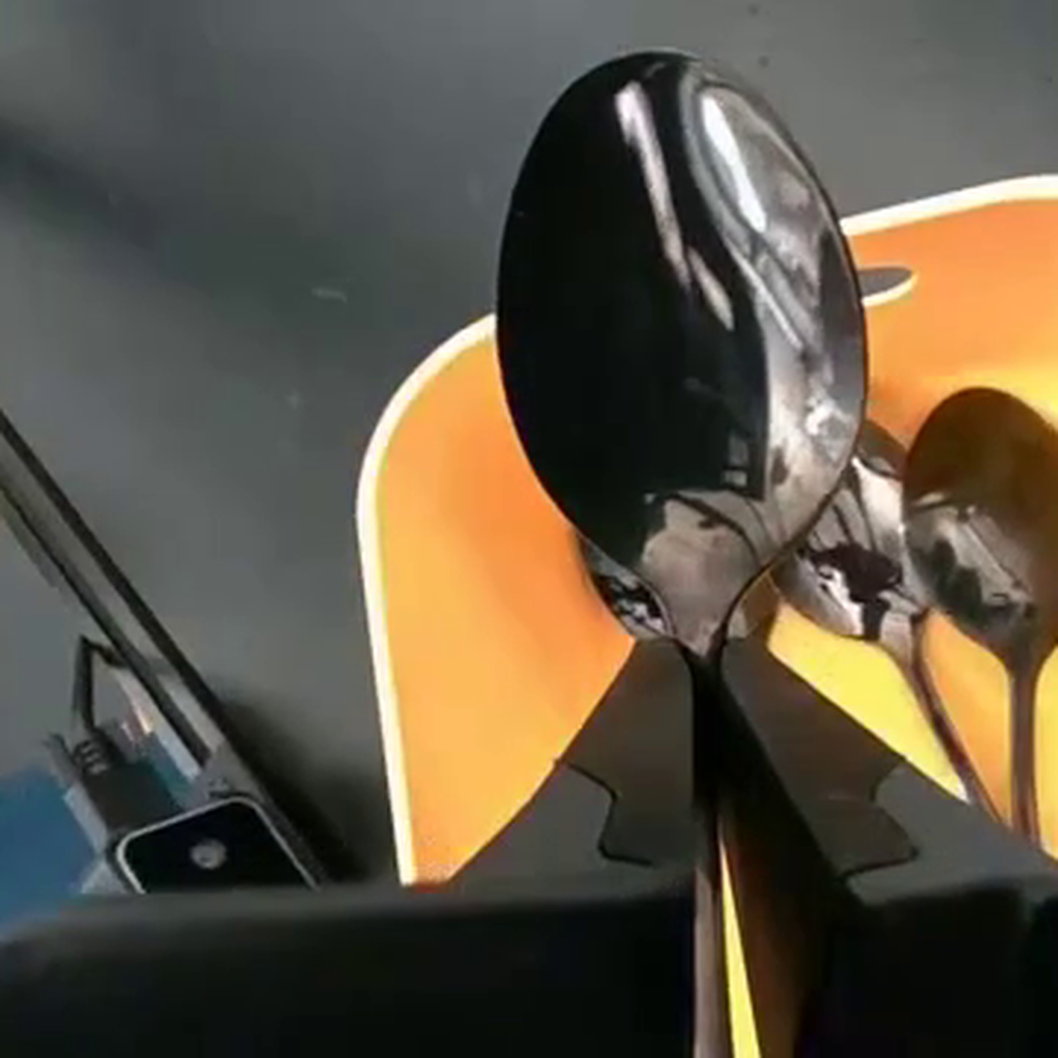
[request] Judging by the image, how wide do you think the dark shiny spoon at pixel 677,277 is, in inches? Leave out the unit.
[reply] 1.7
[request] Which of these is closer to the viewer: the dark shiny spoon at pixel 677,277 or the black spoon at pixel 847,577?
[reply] dark shiny spoon
